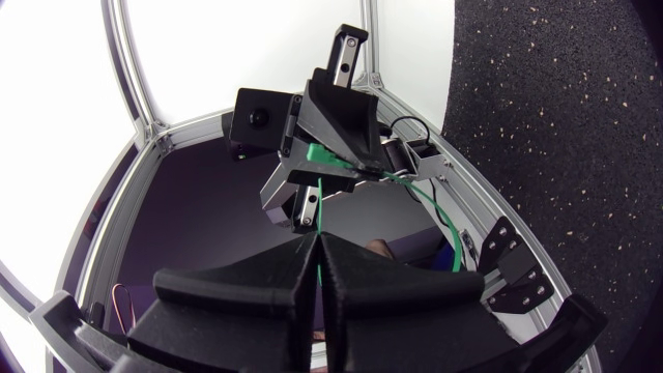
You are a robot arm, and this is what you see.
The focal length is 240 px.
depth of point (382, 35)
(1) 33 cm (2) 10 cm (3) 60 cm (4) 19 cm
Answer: 3
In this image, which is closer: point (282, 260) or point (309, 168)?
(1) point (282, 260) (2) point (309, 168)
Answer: 1
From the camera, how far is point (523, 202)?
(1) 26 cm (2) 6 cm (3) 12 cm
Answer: 1
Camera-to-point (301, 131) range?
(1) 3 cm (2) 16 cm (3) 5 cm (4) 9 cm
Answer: 2
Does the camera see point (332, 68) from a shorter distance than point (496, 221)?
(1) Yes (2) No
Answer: 1
